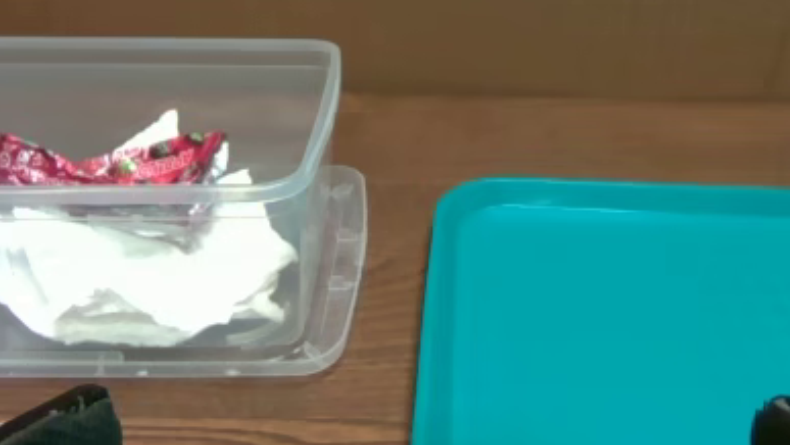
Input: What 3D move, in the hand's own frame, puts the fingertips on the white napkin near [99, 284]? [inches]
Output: left 6.2, down 4.0, forward 7.2
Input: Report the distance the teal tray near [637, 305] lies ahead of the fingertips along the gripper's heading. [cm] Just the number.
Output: 23.1
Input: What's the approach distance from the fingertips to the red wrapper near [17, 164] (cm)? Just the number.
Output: 24.7
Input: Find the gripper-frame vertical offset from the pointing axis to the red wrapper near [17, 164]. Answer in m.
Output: down 0.069
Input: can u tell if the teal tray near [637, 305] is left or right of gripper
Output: right
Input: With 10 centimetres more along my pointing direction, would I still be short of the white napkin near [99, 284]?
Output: Yes.
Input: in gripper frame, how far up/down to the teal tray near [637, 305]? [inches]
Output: down 5.8
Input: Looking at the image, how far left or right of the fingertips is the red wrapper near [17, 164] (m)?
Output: left 0.223
